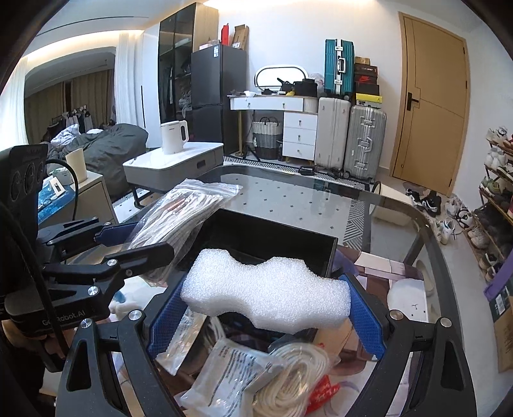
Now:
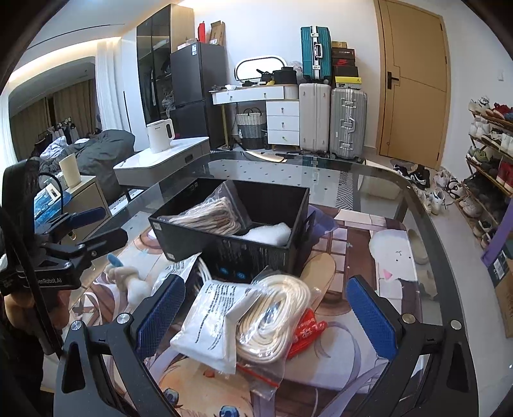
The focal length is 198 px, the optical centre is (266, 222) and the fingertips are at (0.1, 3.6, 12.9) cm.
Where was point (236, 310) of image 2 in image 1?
[255, 384]
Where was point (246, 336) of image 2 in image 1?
[263, 404]
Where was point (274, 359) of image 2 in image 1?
out of view
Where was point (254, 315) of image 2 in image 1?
[272, 386]
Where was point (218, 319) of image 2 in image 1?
[233, 387]
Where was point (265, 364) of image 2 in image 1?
out of view
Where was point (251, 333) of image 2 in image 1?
[267, 402]
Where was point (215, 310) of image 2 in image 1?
[230, 377]
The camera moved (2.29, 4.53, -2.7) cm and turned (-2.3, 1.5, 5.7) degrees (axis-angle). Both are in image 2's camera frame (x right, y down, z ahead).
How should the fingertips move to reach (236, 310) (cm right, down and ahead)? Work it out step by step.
In image 1: (255, 384)
Lens distortion: too large to triangulate
Depth by eye ≈ 13.5 cm
Right of the camera ≈ -2.2 cm
Down from the camera ≈ 6.5 cm
From the fingertips = (right, down, depth) - fingertips = (-2.2, 6.5, 13.5) - (0.1, 3.6, 12.9) = (-2.3, 2.9, 0.6) cm
Between the fingers? no
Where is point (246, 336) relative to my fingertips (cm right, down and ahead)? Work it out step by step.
In image 1: (263, 404)
Lens distortion: too large to triangulate
Depth by eye ≈ 13.1 cm
Right of the camera ≈ -1.5 cm
Down from the camera ≈ 8.6 cm
From the fingertips = (right, down, depth) - fingertips = (-1.5, 8.6, 13.1) - (0.1, 3.6, 12.9) = (-1.6, 5.0, 0.2) cm
Between the fingers? no
